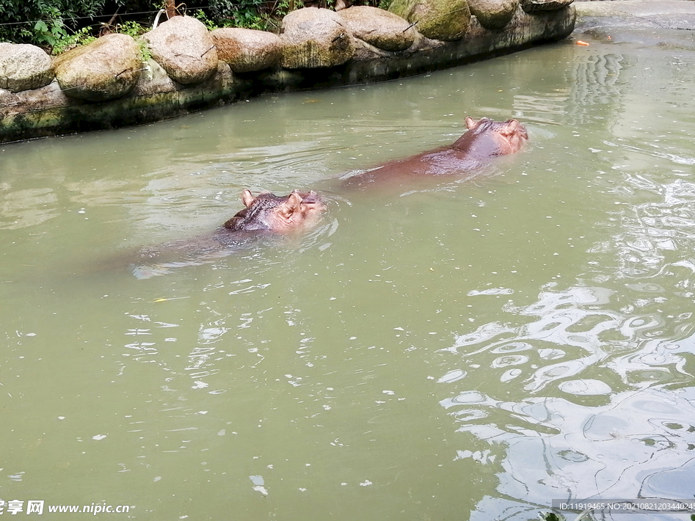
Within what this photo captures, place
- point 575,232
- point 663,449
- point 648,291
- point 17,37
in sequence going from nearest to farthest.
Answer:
1. point 663,449
2. point 648,291
3. point 575,232
4. point 17,37

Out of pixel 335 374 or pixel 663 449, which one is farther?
pixel 335 374

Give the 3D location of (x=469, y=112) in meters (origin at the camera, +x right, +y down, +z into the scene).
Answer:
(1.45, -1.76, 8.74)

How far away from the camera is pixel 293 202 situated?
5.54 metres

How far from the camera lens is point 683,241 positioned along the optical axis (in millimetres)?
5078

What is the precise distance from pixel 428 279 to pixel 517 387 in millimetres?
1295

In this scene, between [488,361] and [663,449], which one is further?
[488,361]

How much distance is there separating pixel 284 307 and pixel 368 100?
563 centimetres

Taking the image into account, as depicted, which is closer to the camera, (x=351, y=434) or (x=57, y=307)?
(x=351, y=434)

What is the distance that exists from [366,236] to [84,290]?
1993 mm

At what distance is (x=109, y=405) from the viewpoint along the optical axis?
11.8ft

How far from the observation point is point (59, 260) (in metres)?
5.22

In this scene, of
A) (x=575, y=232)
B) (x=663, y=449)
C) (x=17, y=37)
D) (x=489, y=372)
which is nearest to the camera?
(x=663, y=449)

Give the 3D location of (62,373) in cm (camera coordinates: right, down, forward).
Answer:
(-151, 60, 389)

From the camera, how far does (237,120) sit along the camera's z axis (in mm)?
8950

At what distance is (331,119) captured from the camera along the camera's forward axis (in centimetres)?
876

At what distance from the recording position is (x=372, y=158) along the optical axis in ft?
23.7

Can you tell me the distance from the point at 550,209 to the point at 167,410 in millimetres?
3495

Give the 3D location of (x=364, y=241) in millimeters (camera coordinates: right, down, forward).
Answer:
(123, -136, 5339)

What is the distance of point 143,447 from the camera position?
330cm

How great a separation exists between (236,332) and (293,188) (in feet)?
8.33

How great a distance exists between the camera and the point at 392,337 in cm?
410

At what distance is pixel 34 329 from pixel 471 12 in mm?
8993
